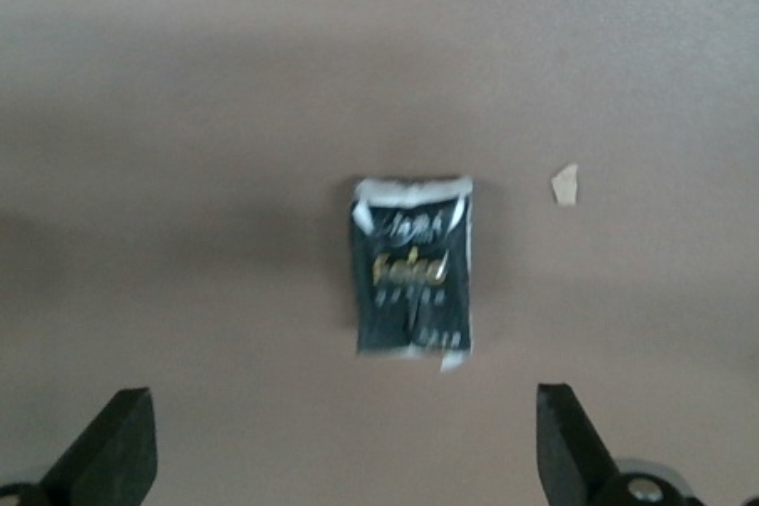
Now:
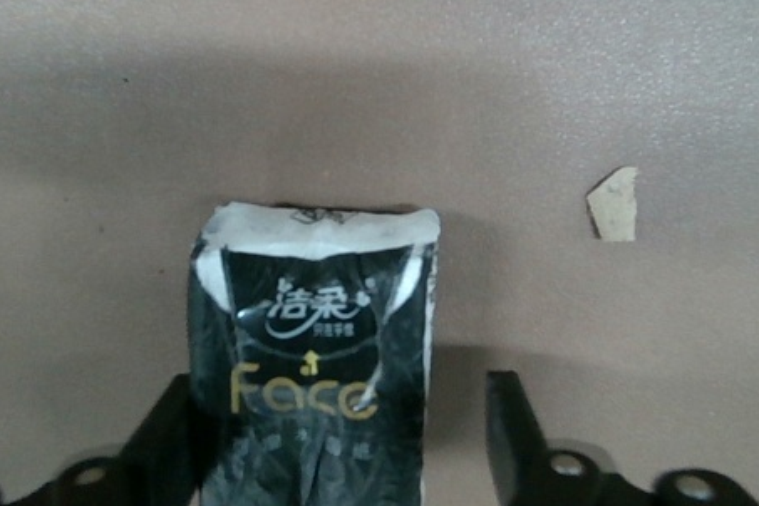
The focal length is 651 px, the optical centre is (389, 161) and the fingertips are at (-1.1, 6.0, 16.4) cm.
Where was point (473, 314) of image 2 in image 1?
[490, 239]
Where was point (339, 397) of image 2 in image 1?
[426, 274]
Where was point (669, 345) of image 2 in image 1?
[595, 262]
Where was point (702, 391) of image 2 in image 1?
[613, 286]
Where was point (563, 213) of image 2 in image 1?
[538, 188]
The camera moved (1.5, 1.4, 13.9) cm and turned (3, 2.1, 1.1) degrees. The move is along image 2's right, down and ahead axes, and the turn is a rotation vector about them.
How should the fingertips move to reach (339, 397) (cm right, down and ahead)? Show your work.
Same point in image 1: (426, 274)
Lens distortion: small
Without the rotation = (426, 274) rotated by (-3, -2.1, -1.1) degrees = (405, 309)
Parallax in y = 309 - 397 = -88 px
Pixels from centre = 309 - 161 = 148 px
Depth = (focal length × move down - pixels from centre × move ahead) / parallax = (651 × 1.4 - 148 × 13.9) / (-88) = (911.4 - 2057.2) / (-88) = -1145.8 / (-88) = 13.0 cm
Right of the camera = (x - centre x) × depth / focal length = (339 - 389) × 13.0 / 651 = -1.0 cm
Down from the camera = (y - centre y) × depth / focal length = (397 - 161) × 13.0 / 651 = 4.7 cm
From the fingertips = (right, down, depth) - fingertips = (-1.0, 4.7, 13.0) - (-1.1, 6.0, 16.4) = (0.1, -1.3, -3.4) cm
Would the fingertips close on that exact spot? maybe
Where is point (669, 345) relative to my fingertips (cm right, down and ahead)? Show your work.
Same point in image 1: (595, 262)
Lens distortion: small
Without the rotation = (595, 262) rotated by (-3, -2.1, -1.1) degrees = (573, 292)
Parallax in x = 573 - 669 = -96 px
Pixels from centre = 573 - 389 = 184 px
Depth = (focal length × move right - pixels from centre × move ahead) / parallax = (651 × 1.5 - 184 × 13.9) / (-96) = (976.5 - 2557.6) / (-96) = -1581.1 / (-96) = 16.5 cm
Right of the camera = (x - centre x) × depth / focal length = (669 - 389) × 16.5 / 651 = 7.1 cm
Down from the camera = (y - centre y) × depth / focal length = (345 - 161) × 16.5 / 651 = 4.7 cm
From the fingertips = (right, down, depth) - fingertips = (7.1, 4.7, 16.5) - (-1.1, 6.0, 16.4) = (8.2, -1.3, 0.1) cm
Would the fingertips close on that exact spot? no
